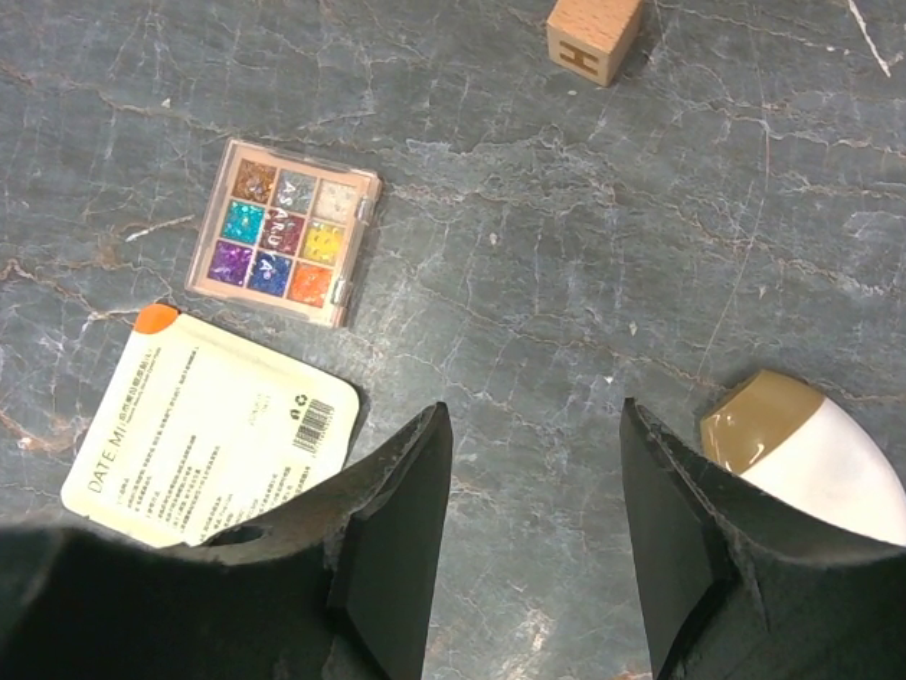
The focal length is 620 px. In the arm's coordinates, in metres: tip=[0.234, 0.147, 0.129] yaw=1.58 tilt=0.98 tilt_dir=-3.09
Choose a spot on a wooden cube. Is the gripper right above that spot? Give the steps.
Wooden cube: at (576, 39)
Spot straight below the gripper: (554, 410)
Gap right in the picture ≈ 0.010 m
Gap up in the picture ≈ 0.149 m
Picture right, in the arm's axes = (cos(yaw), sin(yaw)) = (cos(1.58), sin(1.58)) = (-0.009, 1.000)
Picture up, in the arm's axes = (-sin(yaw), cos(yaw)) = (-1.000, -0.009)
Move = gap right × picture right + gap up × picture up = 0.010 × (-0.009, 1.000) + 0.149 × (-1.000, -0.009) = (-0.149, 0.009) m
Target = tip + move = (0.234, 0.147) + (-0.149, 0.009) = (0.085, 0.156) m
Distance to move = √((-0.149)² + 0.009²) = 0.149 m
Lined up (within 0.02 m)? 0.149 ≥ 0.02, so no
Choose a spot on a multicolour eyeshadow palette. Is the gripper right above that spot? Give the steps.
Multicolour eyeshadow palette: at (291, 202)
Spot straight below the gripper: (554, 410)
Gap right in the picture ≈ -0.117 m
Gap up in the picture ≈ 0.092 m
Picture right, in the arm's axes = (cos(yaw), sin(yaw)) = (cos(1.58), sin(1.58)) = (-0.009, 1.000)
Picture up, in the arm's axes = (-sin(yaw), cos(yaw)) = (-1.000, -0.009)
Move = gap right × picture right + gap up × picture up = -0.117 × (-0.009, 1.000) + 0.092 × (-1.000, -0.009) = (-0.091, -0.118) m
Target = tip + move = (0.234, 0.147) + (-0.091, -0.118) = (0.143, 0.029) m
Distance to move = √((-0.091)² + (-0.118)²) = 0.149 m
Lined up (within 0.02 m)? 0.149 ≥ 0.02, so no
